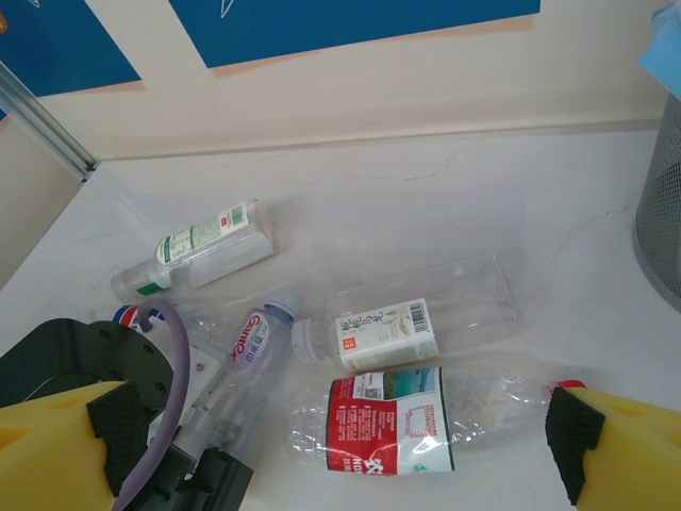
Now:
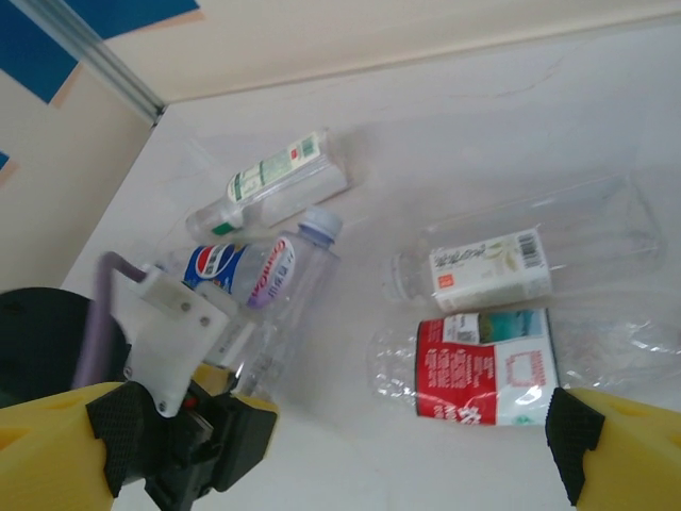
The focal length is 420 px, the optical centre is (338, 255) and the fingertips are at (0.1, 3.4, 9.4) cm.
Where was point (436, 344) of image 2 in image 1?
[346, 401]
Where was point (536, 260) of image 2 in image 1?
[424, 325]
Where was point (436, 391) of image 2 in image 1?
[345, 444]
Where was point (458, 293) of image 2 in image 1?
[359, 354]
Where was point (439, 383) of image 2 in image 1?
[348, 437]
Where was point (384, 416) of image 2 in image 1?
[300, 473]
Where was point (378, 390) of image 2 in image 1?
[292, 446]
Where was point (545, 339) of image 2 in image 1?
[437, 393]
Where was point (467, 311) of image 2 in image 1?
[372, 370]
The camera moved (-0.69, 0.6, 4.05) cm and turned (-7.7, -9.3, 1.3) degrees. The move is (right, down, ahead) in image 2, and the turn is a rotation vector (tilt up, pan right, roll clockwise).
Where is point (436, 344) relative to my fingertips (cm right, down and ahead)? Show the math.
Same point in image 1: (346, 401)
Lens distortion: small
With the camera's turn undone = (346, 401) rotated by (7.7, 9.3, -1.3) degrees = (416, 341)
Disparity in x = 416 - 436 = -20 px
Pixels from centre = 416 - 338 = 78 px
Depth = (focal length × move right - pixels from centre × move ahead) / disparity = (420 × (-0.69) - 78 × 4.05) / (-20) = (-289.8 - 315.9) / (-20) = -605.7 / (-20) = 30.3 cm
Right of the camera = (x - centre x) × depth / focal length = (436 - 338) × 30.3 / 420 = 7.1 cm
Down from the camera = (y - centre y) × depth / focal length = (344 - 255) × 30.3 / 420 = 6.4 cm
From the fingertips = (right, down, depth) - fingertips = (7.1, 6.4, 30.3) - (0.1, 3.4, 9.4) = (7.0, 3.0, 20.9) cm
Would closing now pinch that exact spot? no
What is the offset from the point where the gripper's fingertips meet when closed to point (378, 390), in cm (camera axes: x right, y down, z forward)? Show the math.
Same point in image 1: (292, 446)
Lens distortion: small
With the camera's turn undone = (292, 446) rotated by (7.7, 9.3, -1.3) degrees = (365, 381)
Disparity in x = 365 - 378 = -13 px
Pixels from centre = 365 - 338 = 27 px
Depth = (focal length × move right - pixels from centre × move ahead) / disparity = (420 × (-0.69) - 27 × 4.05) / (-13) = (-289.8 - 109.35) / (-13) = -399.15 / (-13) = 30.7 cm
Right of the camera = (x - centre x) × depth / focal length = (378 - 338) × 30.7 / 420 = 2.9 cm
Down from the camera = (y - centre y) × depth / focal length = (390 - 255) × 30.7 / 420 = 9.9 cm
From the fingertips = (right, down, depth) - fingertips = (2.9, 9.9, 30.7) - (0.1, 3.4, 9.4) = (2.8, 6.5, 21.3) cm
Would closing now pinch that exact spot? no
